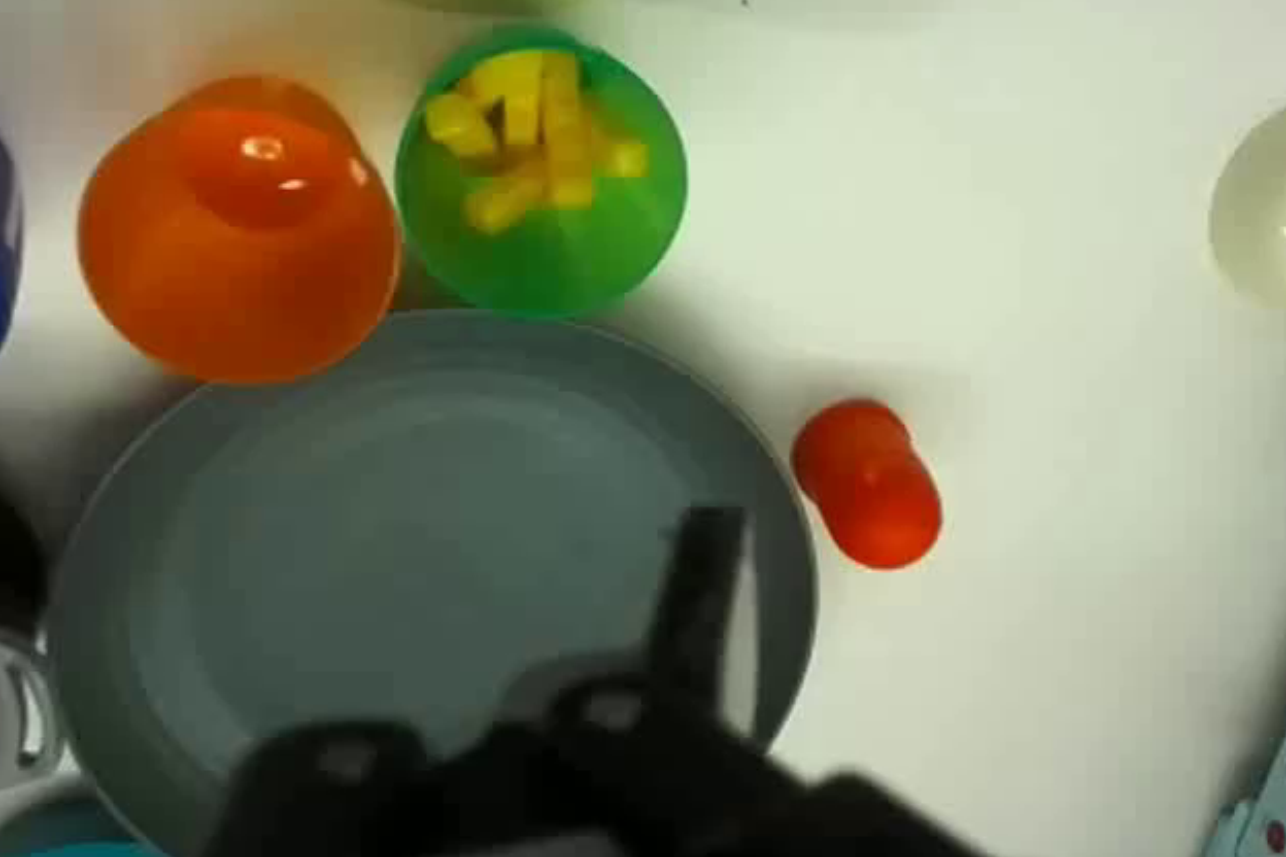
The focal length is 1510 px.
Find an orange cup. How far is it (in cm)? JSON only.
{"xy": [238, 221], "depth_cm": 42.7}
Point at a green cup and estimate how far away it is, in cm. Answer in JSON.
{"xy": [557, 268], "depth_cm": 43.6}
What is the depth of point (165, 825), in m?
0.509
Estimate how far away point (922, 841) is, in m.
0.093
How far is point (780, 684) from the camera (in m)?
0.545
